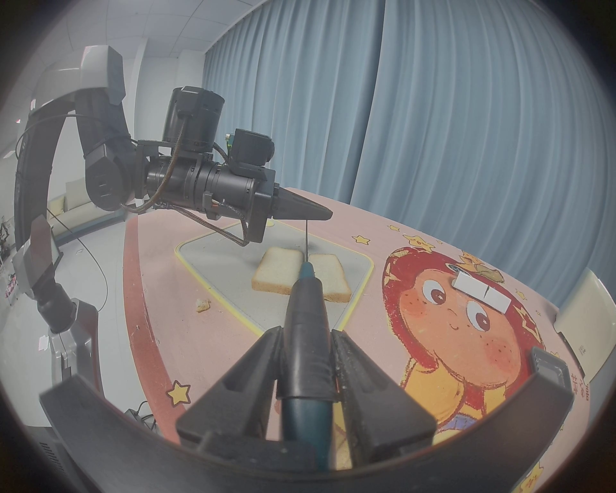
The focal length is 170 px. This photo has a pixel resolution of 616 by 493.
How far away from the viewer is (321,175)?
109.3 centimetres

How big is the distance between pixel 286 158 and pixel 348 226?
1.15 metres

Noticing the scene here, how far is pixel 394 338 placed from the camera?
0.14 meters

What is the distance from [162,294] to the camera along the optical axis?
0.14 metres

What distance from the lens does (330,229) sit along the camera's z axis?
13.44 inches

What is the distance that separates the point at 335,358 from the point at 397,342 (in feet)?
0.36

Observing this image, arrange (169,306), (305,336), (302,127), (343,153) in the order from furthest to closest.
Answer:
(302,127), (343,153), (169,306), (305,336)

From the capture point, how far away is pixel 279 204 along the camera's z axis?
17.6cm

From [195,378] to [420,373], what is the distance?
0.18 metres

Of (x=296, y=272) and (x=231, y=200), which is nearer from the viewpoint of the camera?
(x=231, y=200)

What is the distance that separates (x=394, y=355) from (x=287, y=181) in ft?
4.66

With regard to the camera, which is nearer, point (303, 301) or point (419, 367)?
point (303, 301)

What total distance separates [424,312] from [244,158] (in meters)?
0.27

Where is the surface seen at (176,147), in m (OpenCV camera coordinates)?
(-0.117, -0.088, 0.110)

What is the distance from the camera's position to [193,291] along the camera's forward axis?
15.6cm

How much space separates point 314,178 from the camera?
1.18 metres

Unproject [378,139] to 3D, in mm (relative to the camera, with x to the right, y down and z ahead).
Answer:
(397, -597, 788)

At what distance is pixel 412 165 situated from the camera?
761 millimetres

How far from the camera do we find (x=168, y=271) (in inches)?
6.73

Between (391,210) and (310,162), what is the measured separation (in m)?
0.68

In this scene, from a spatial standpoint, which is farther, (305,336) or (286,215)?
(286,215)

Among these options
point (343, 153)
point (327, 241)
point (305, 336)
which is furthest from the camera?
point (343, 153)

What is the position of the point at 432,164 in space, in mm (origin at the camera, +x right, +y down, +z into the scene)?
(643, -424, 676)
